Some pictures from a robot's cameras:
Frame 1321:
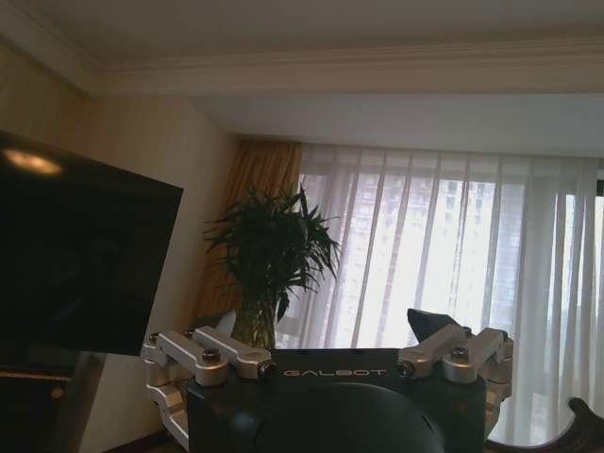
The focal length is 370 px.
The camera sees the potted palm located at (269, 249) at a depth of 6.2 feet.
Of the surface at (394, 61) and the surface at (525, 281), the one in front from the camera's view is the surface at (394, 61).
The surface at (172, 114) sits 7.5 feet from the camera.
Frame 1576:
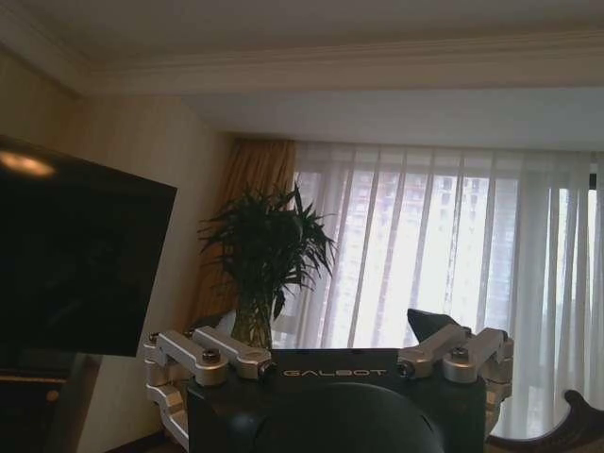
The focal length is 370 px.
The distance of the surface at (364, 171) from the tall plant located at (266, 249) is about 3.8 feet.
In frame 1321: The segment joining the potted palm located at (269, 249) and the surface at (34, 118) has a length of 5.6 feet.
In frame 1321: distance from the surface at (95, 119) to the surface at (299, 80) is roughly 4.7 feet
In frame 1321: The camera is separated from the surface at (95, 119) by 8.0 feet.
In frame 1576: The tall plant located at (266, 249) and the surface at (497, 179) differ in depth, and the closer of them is the tall plant located at (266, 249).
